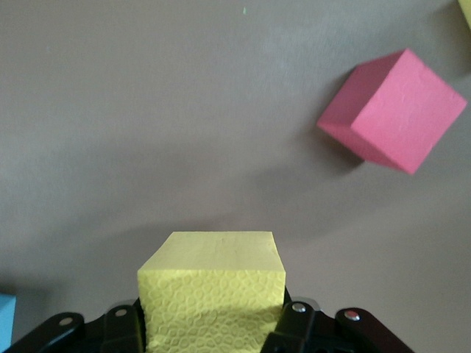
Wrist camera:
Query: If someone pokes the right side of the yellow block at (213, 290) from the camera's perspective, does it slide closer or farther with respect to the red block at (394, 110)? Format: JSON
Result: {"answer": "farther"}
Query: To drag a selection box from the center of the red block at (394, 110) to the center of the yellow block at (213, 290) in top-origin pixel coordinates, would the y displacement be positive or negative? Format: JSON
Result: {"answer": "positive"}
Query: If you reflected this image in a mirror held along its bottom edge, would the reflection show the yellow block at (213, 290) to the right or left of the red block at (394, 110)? Format: JSON
Result: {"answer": "left"}
